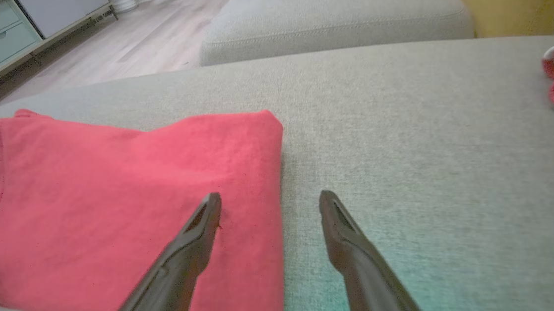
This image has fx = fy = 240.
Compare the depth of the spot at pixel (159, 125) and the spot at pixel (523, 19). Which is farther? spot at pixel (523, 19)
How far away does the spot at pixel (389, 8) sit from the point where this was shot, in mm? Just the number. 475
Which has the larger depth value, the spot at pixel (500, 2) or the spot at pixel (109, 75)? spot at pixel (109, 75)
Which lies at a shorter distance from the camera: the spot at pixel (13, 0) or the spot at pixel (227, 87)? spot at pixel (227, 87)
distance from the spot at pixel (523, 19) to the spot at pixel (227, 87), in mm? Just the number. 488
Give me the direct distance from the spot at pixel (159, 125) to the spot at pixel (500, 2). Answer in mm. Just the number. 580
